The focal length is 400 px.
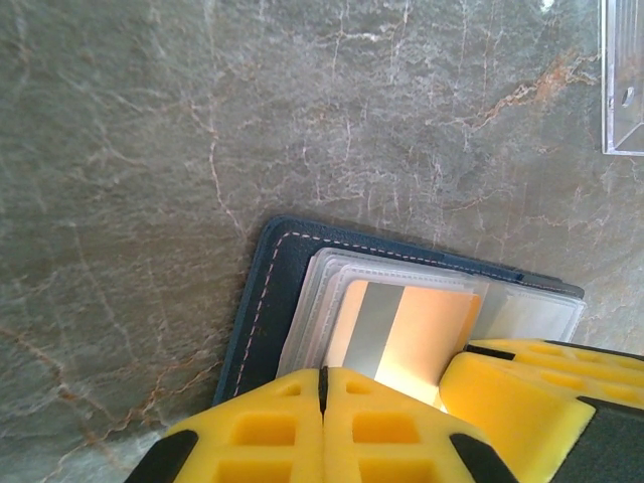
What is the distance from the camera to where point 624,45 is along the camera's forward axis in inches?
5.18

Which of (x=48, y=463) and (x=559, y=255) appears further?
(x=559, y=255)

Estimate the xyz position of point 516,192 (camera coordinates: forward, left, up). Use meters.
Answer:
(0.129, -0.066, 0.016)

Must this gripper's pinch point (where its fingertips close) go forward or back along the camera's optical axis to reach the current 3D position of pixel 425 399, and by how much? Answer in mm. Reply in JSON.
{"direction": "forward", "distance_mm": 30}

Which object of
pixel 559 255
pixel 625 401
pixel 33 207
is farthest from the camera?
pixel 559 255

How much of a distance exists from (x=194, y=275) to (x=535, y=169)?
0.114 meters

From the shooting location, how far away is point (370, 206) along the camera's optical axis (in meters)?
0.098

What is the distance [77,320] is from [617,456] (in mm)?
113

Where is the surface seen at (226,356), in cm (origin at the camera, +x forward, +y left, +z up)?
(8.9, 2.0, -2.6)

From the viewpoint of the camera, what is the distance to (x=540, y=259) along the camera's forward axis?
0.154 meters

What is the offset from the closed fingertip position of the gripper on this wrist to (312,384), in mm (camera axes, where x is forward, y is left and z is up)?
(-13, 2, 6)

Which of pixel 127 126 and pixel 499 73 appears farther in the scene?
pixel 499 73

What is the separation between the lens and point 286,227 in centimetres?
8.4

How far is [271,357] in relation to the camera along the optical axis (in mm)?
91

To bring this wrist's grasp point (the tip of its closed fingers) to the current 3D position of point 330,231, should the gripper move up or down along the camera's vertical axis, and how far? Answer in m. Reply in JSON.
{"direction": "up", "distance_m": 0.037}

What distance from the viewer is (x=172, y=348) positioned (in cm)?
8.2

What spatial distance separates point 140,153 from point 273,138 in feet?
0.081

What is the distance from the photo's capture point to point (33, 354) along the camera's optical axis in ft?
0.224

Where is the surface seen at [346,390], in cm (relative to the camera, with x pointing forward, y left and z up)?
(8.0, -0.6, -3.0)

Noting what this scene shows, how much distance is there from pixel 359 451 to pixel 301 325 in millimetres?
36

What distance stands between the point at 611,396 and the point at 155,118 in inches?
4.65

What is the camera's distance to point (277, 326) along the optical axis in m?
0.089

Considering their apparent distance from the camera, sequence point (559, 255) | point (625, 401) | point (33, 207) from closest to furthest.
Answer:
point (33, 207), point (625, 401), point (559, 255)

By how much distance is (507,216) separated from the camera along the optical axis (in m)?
0.131

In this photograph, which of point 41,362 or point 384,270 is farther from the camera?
point 384,270

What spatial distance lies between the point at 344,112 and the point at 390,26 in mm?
21

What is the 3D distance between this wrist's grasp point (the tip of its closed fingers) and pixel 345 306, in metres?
0.020
